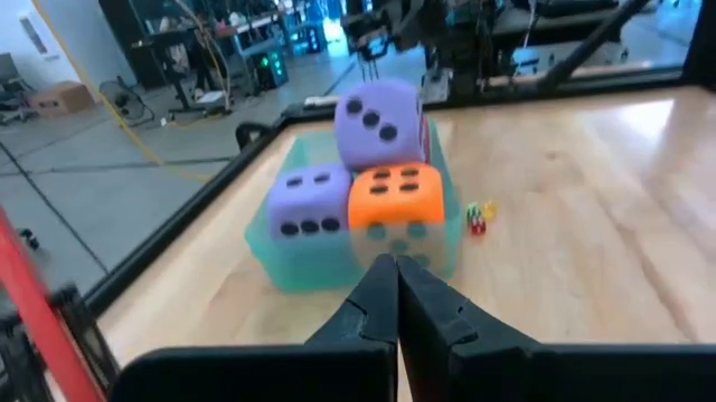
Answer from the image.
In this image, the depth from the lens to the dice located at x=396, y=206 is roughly 28.7 cm.
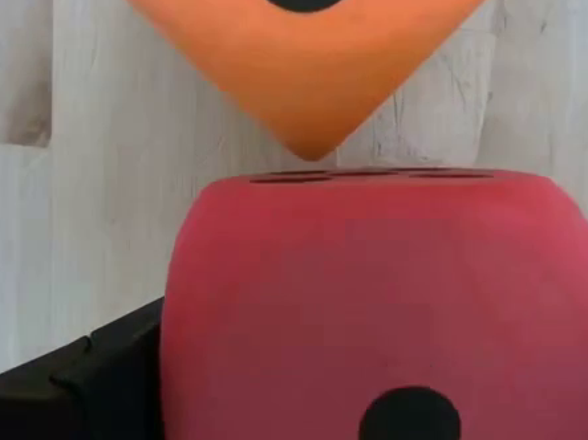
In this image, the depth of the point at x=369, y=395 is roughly 6.6 cm.
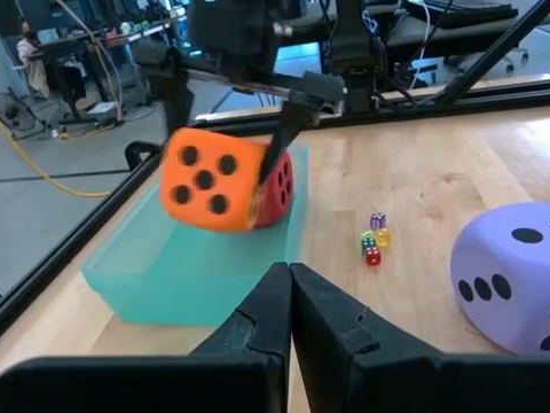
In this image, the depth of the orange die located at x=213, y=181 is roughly 31.9 cm.
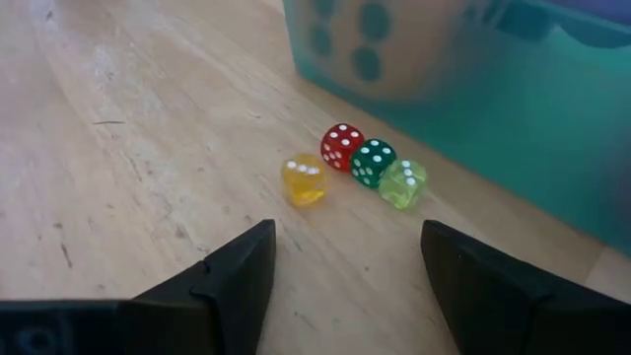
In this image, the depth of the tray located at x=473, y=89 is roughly 11.2 cm.
